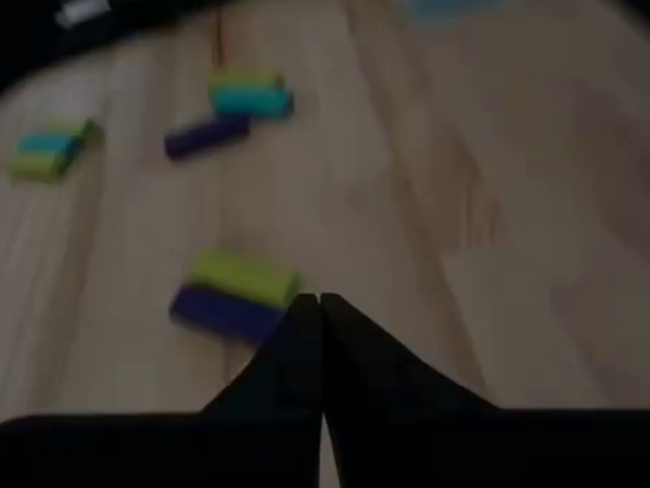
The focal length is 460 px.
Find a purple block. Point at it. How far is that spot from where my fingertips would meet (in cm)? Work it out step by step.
Where the fingertips would meet: pixel (321, 316), depth ≈ 11.0 cm
Purple block: pixel (239, 319), depth ≈ 27.3 cm
Ahead = object depth − fingertip depth = 27.3 − 11.0 = 16.3 cm
Right of the fingertips ≈ -3.3 cm
Down from the fingertips ≈ 3.0 cm
Straight-line distance = √(ahead² + right² + down²) = √(16.3² + (-3.3)² + 3.0²) = 16.9 cm
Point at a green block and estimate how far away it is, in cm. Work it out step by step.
Pixel: (242, 276)
Edges: (238, 296), (249, 259)
Span in the image = √((249 − 238)² + (296 − 259)²) = 39 px
Real span ≈ 2.5 cm
Depth = focal length × real span / span in the image = 460 × 2.5 / 39 = 29.5 cm
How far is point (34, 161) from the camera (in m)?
0.454
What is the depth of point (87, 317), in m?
0.330
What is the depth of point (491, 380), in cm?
22.5
